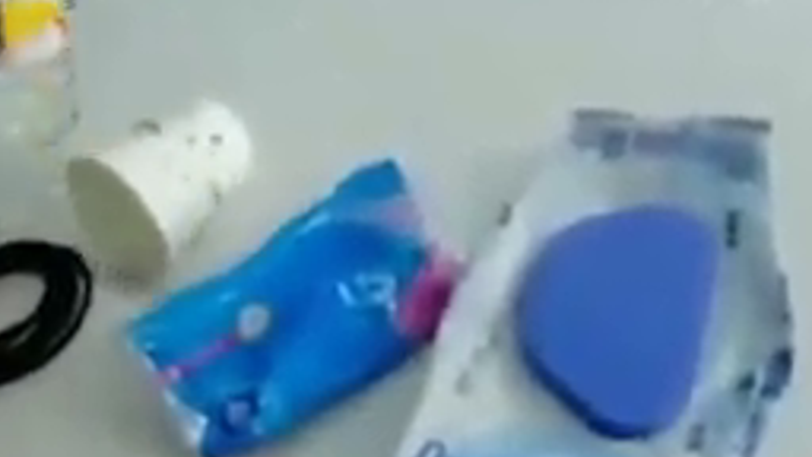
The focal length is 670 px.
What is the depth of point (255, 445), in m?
0.232
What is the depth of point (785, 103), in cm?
32.8
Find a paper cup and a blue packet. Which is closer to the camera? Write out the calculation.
Paper cup: pixel (144, 192), depth ≈ 29.2 cm
Blue packet: pixel (271, 341), depth ≈ 24.9 cm
Comparison: 24.9 < 29.2
Closer: blue packet
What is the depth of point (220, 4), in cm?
59.9
